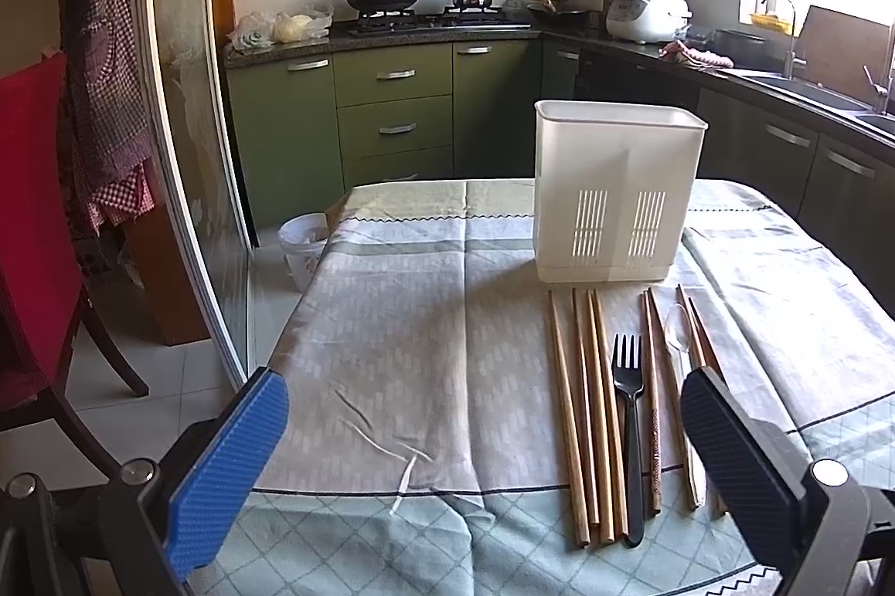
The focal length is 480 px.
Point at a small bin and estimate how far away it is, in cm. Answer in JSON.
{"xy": [613, 168], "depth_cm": 37.4}
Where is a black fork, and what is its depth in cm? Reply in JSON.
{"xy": [626, 353], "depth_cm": 35.1}
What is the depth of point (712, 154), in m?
1.180
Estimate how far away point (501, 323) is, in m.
0.386
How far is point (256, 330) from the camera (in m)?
1.391
